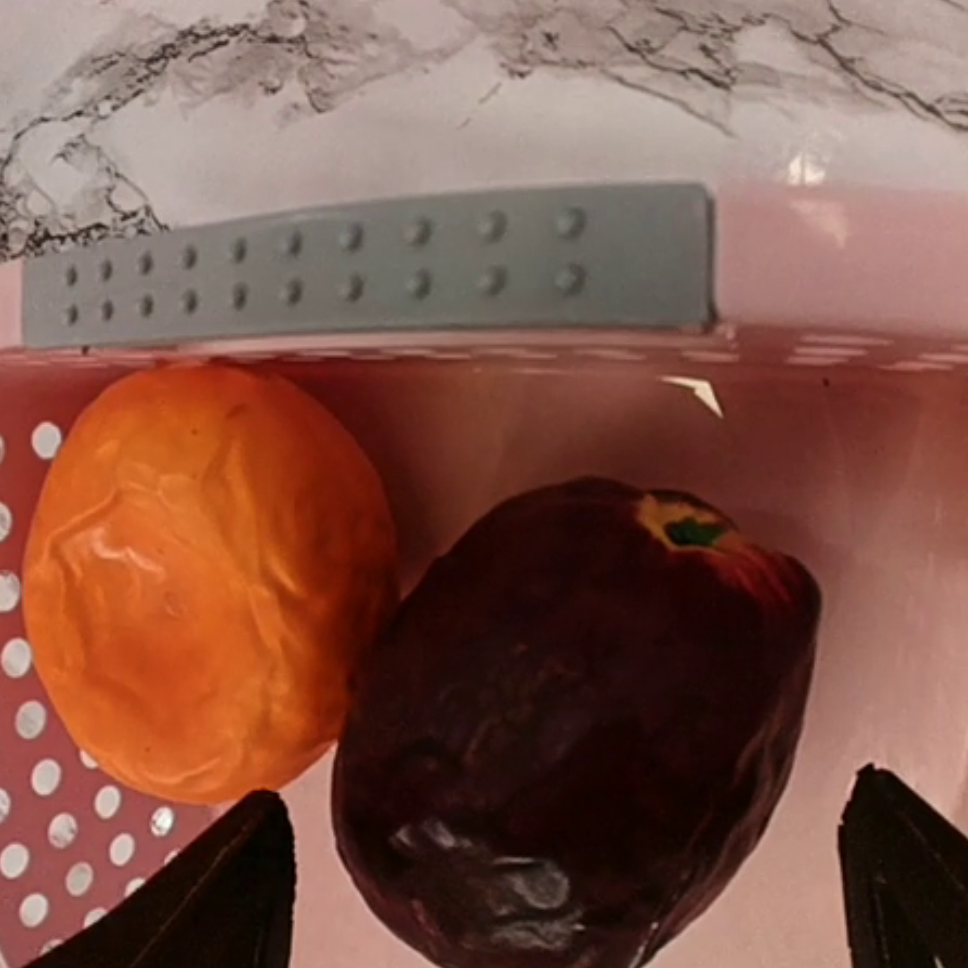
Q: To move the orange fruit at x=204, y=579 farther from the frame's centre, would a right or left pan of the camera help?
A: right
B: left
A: A: right
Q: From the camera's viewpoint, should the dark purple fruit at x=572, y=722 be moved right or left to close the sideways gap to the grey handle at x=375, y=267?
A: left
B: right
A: A: left
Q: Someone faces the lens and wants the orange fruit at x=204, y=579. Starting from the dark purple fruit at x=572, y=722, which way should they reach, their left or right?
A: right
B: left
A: A: right
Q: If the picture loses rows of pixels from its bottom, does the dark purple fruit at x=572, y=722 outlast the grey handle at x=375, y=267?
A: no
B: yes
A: A: no
